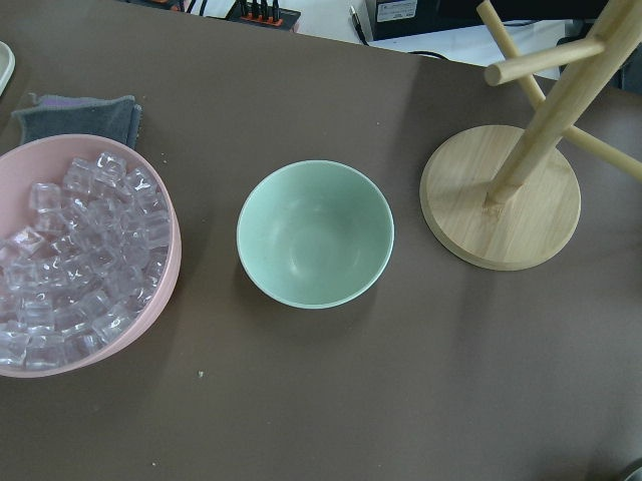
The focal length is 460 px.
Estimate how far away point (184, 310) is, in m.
0.437
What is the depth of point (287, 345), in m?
0.421
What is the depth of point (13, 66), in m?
0.531
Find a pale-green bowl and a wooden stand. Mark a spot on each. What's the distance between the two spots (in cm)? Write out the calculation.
Pale-green bowl: at (315, 229), depth ≈ 44.4 cm
Wooden stand: at (500, 190), depth ≈ 41.8 cm
Offset in the image plane ≈ 17.0 cm
Depth offset = 44.4 − 41.8 = 2.6 cm
Total distance = √(offset in the image plane² + depth offset²) = √(17.0² + 2.6²) = 17.2 cm
